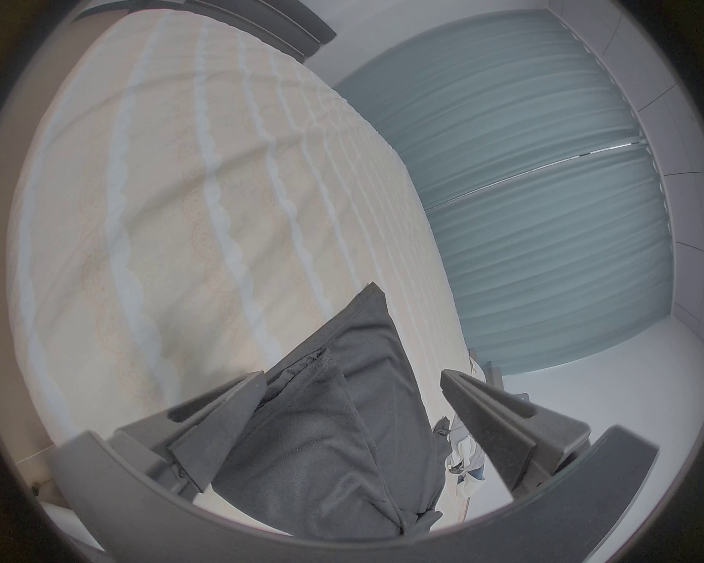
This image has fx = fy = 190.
the spot at (307, 256) distance to camera: 20.4 cm
the spot at (486, 167) distance to camera: 113.8 cm
the spot at (241, 426) distance to camera: 6.5 cm
the spot at (315, 314) distance to camera: 19.2 cm
the spot at (451, 223) distance to camera: 138.5 cm
